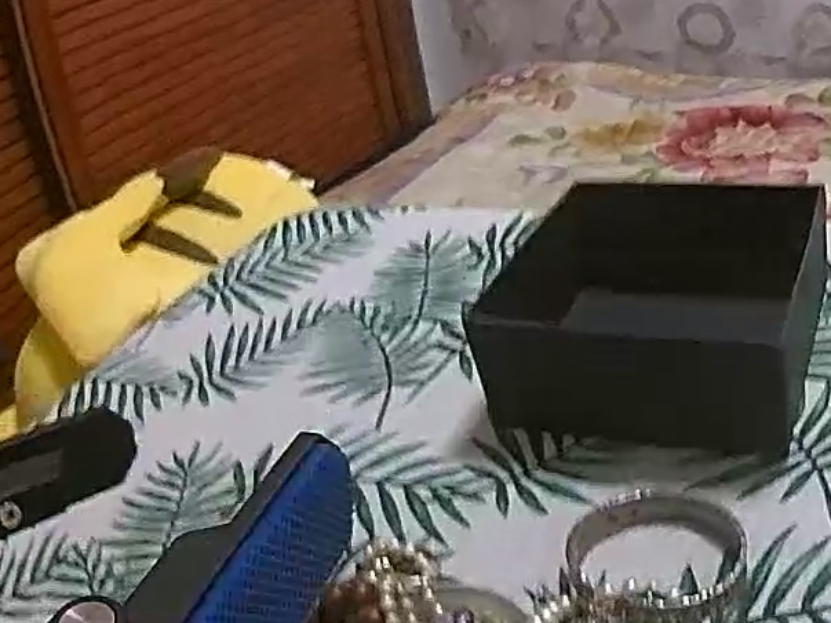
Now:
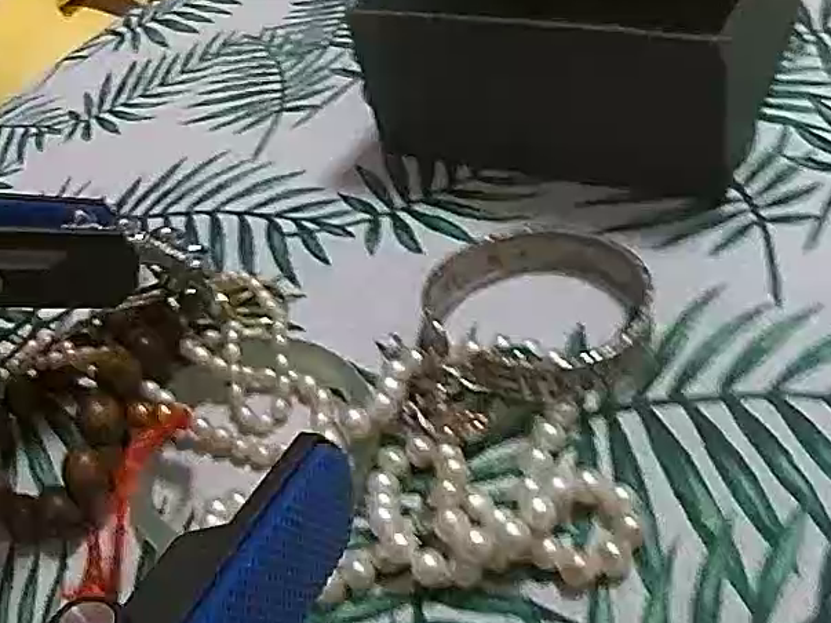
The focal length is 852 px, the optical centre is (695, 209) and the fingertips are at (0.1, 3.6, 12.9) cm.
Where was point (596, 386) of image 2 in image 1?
[710, 613]
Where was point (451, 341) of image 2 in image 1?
[591, 587]
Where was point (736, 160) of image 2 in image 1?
[794, 420]
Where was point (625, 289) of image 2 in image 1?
[720, 535]
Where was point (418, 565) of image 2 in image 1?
out of view
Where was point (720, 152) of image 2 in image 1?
[783, 420]
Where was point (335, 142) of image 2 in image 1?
[448, 416]
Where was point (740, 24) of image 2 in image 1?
[792, 319]
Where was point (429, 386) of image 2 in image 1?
out of view
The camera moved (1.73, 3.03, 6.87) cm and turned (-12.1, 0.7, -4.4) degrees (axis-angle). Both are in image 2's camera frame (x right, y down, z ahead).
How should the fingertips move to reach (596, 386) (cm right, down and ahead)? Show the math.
Match in image 1: (710, 613)
Lens distortion: significant, but it mostly cancels in the depth
Corrected for the turn = (710, 613) rotated by (12.1, -0.7, 4.4) degrees = (677, 410)
Disparity in x = 677 - 596 = 81 px
Pixels from centre = 677 - 695 = -18 px
Depth = (focal length * move right - pixels from centre * move ahead) / disparity = (852 * 1.73 - (-18) * 6.87) / 81 = (1473.96 - (-123.66)) / 81 = 1597.62 / 81 = 19.7 cm
Right of the camera = (x - centre x) * depth / focal length = (596 - 695) * 19.7 / 852 = -2.3 cm
Down from the camera = (y - centre y) * depth / focal length = (386 - 209) * 19.7 / 852 = 4.1 cm
Offset = (right, down, depth) - fingertips = (-2.3, 4.1, 19.7) - (0.1, 3.6, 12.9) = (-2.4, 0.5, 6.8) cm
Between the fingers? no
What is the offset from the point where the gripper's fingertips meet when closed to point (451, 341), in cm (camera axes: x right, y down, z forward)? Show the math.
Match in image 1: (591, 587)
Lens distortion: significant, but it mostly cancels in the depth
Corrected for the turn = (591, 587) rotated by (12.1, -0.7, 4.4) degrees = (567, 379)
Disparity in x = 567 - 451 = 116 px
Pixels from centre = 567 - 695 = -128 px
Depth = (focal length * move right - pixels from centre * move ahead) / disparity = (852 * 1.73 - (-128) * 6.87) / 116 = (1473.96 - (-879.36)) / 116 = 2353.32 / 116 = 20.3 cm
Right of the camera: about -6.0 cm
Down from the camera: about 3.3 cm
Offset = (right, down, depth) - fingertips = (-6.0, 3.3, 20.3) - (0.1, 3.6, 12.9) = (-6.1, -0.3, 7.4) cm
Between the fingers? no
